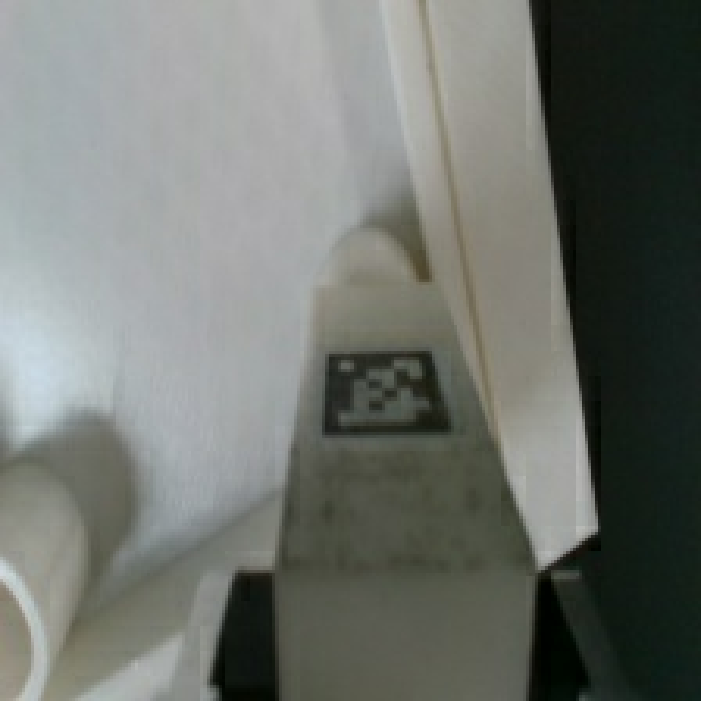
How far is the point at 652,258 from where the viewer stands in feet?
0.48

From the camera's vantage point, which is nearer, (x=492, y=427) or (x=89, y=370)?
(x=492, y=427)

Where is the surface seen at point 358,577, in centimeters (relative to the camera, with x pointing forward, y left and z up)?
(6.0, 0.0, -1.6)

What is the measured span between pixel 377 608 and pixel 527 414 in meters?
0.08

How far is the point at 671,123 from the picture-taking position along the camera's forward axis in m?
0.14

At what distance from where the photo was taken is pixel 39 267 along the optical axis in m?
0.14

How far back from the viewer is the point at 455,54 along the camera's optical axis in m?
0.11

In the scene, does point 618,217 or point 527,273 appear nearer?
point 527,273

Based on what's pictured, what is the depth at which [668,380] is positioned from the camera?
0.501ft

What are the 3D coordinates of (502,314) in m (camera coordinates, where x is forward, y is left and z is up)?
(0.119, -0.035, 0.004)

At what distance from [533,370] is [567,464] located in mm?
18

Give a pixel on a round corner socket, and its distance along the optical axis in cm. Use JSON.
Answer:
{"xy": [377, 258], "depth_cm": 13.4}

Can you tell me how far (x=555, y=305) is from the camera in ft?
0.39

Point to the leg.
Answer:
(389, 439)

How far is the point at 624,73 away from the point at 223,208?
0.369ft

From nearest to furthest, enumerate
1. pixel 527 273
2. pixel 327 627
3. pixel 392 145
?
pixel 327 627, pixel 527 273, pixel 392 145

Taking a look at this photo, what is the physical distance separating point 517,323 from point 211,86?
87mm

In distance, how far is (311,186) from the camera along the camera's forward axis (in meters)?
0.14

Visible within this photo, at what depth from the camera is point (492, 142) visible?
0.11 meters
